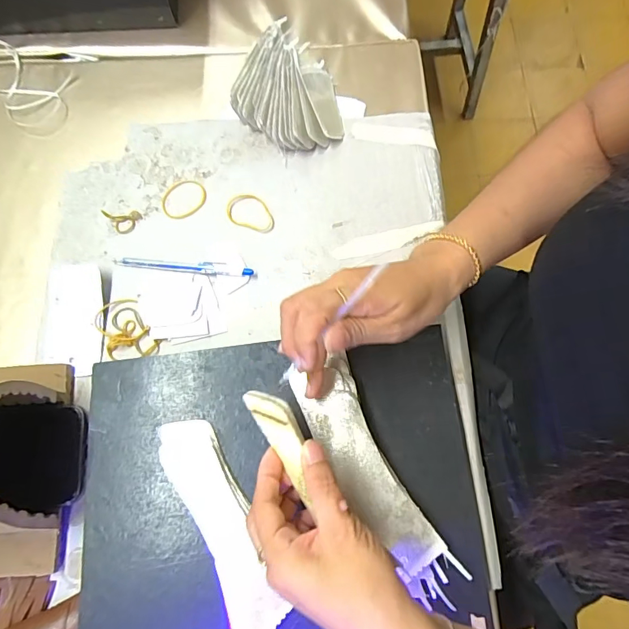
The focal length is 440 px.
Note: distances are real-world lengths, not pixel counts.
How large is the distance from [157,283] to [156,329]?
4.6cm

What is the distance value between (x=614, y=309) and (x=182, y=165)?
0.407 meters

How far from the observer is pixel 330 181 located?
0.454 meters

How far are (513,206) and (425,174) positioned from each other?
0.440 feet

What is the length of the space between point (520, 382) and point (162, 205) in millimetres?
375

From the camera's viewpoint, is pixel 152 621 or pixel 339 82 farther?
pixel 339 82

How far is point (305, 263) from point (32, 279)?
0.265m

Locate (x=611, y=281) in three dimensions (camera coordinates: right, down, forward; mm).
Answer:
(142, -16, 210)

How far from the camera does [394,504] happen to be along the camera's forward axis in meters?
0.323

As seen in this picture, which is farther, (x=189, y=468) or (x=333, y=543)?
(x=189, y=468)

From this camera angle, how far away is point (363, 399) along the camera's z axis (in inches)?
14.22

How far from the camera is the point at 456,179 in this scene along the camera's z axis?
1248 millimetres

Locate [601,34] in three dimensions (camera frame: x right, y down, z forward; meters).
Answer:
(0.933, -0.909, 1.431)

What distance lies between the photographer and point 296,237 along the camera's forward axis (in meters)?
0.434

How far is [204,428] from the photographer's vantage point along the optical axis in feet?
1.188

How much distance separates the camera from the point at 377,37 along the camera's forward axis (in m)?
0.513

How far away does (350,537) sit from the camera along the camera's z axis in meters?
0.252

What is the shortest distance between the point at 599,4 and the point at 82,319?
6.185 feet

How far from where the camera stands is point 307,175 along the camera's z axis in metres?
0.458

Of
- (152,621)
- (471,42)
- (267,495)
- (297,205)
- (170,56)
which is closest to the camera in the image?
(267,495)

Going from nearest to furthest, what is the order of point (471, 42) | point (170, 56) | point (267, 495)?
1. point (267, 495)
2. point (170, 56)
3. point (471, 42)

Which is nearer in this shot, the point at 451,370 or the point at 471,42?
the point at 451,370

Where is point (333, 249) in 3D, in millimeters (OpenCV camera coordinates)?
(19, -64, 430)
